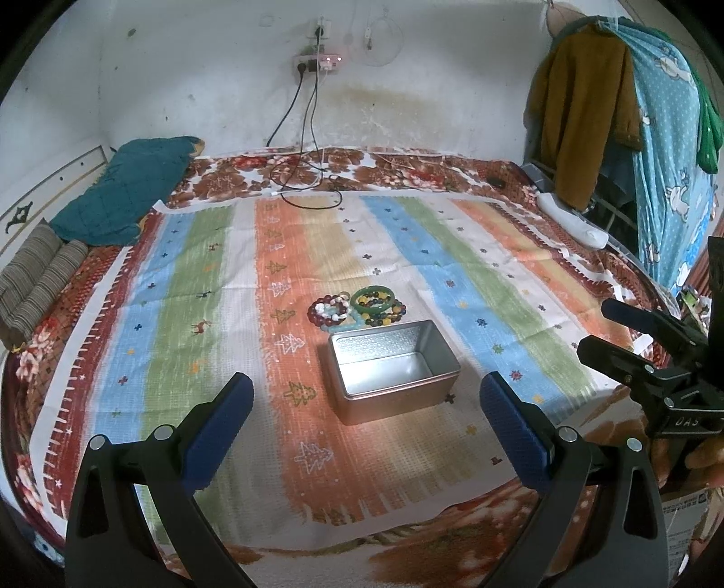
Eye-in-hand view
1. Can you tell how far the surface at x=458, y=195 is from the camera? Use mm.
995 mm
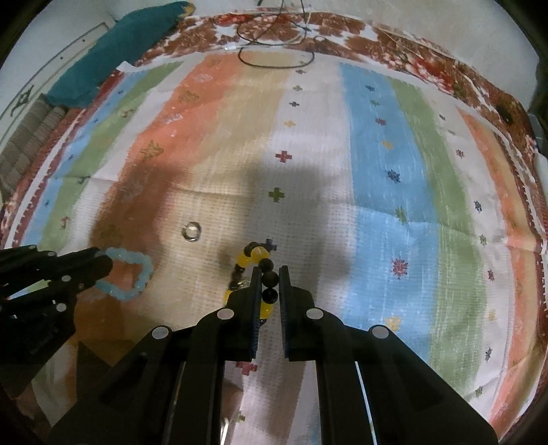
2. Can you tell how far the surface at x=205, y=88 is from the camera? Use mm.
315 mm
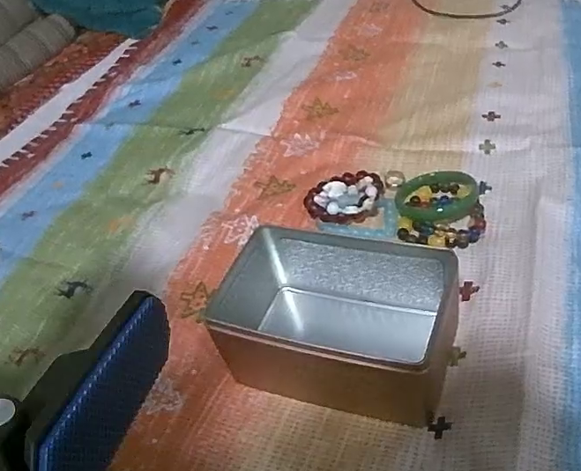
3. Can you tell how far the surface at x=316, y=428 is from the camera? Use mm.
333 mm
